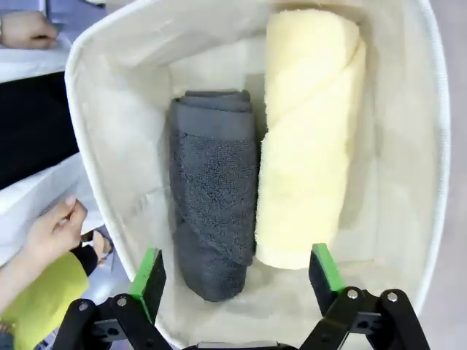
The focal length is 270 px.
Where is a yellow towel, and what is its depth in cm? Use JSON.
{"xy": [309, 138], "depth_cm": 17.8}
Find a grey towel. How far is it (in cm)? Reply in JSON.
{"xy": [212, 189], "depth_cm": 21.1}
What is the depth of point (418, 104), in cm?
12.8
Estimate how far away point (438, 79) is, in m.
0.10
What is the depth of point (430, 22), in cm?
8.5
